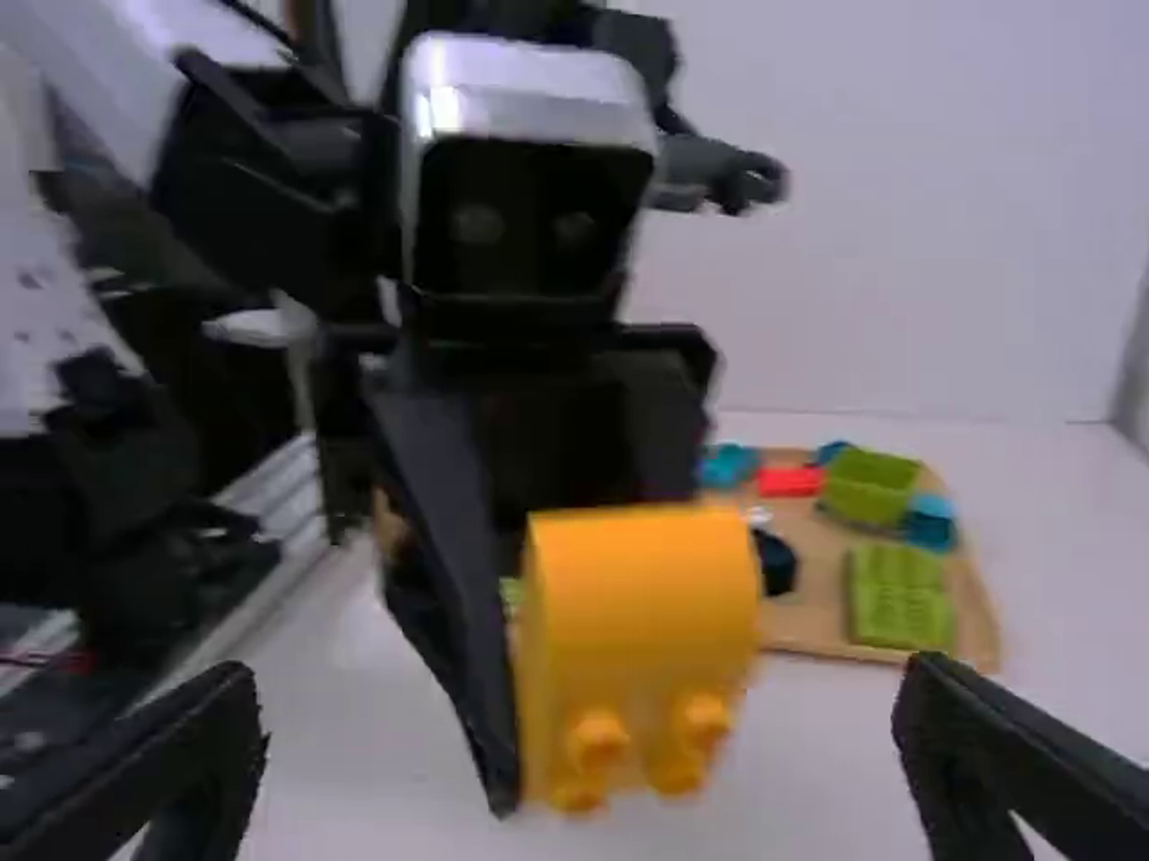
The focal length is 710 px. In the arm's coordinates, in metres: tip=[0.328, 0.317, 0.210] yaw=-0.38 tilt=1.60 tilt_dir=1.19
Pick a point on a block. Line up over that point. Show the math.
Block: at (641, 621)
Where the gripper would land: (581, 696)
Offset right in the image ≈ 0.008 m
Offset up in the image ≈ 0.003 m
Image right, in the arm's axes = (cos(yaw), sin(yaw)) = (cos(-0.38), sin(-0.38)) = (0.929, -0.371)
Image up, in the arm's axes = (-sin(yaw), cos(yaw)) = (0.371, 0.929)
Move = offset right × image right + offset up × image up = 0.008 × (0.929, -0.371) + 0.003 × (0.371, 0.929) = (0.009, 0.000) m
Goal = tip + move = (0.328, 0.317) + (0.009, 0.000) = (0.337, 0.317) m
Length of the move = √(0.009² + 0.000²) = 0.009 m
Lined up before moving (within 0.02 m)? 0.009 < 0.02, so yes
